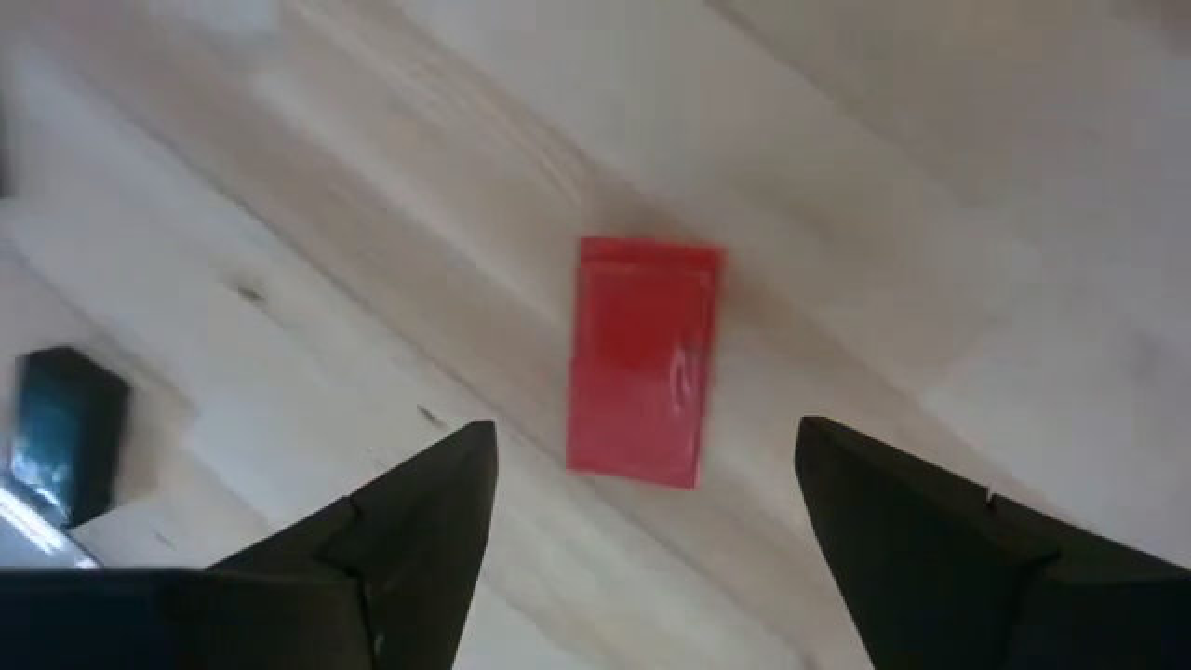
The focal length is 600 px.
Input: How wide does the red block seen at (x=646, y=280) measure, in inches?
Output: My estimate is 1.3 in.
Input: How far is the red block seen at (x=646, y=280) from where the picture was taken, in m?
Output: About 0.143 m from the camera.
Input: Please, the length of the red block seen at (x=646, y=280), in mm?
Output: Approximately 61 mm.
